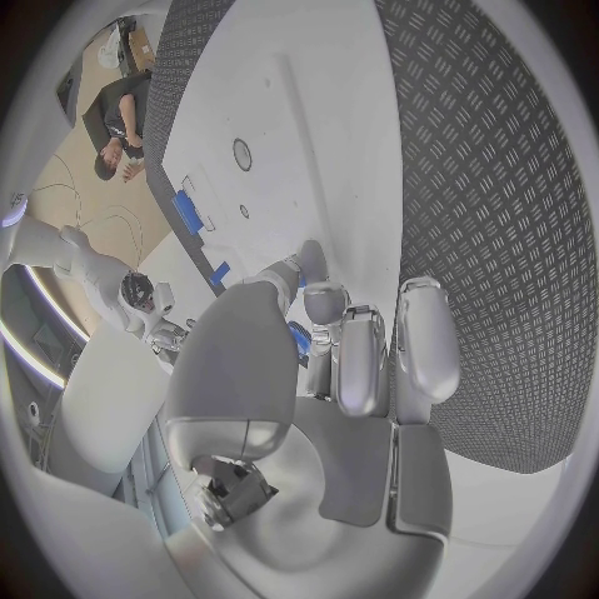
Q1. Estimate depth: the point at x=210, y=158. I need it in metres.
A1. 0.140

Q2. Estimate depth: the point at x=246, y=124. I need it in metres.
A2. 0.092

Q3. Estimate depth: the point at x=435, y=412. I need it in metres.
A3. 0.175

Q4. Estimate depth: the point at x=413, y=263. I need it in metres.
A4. 0.098

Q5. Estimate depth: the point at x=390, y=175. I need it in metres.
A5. 0.073

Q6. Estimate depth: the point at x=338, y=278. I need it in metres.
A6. 0.146

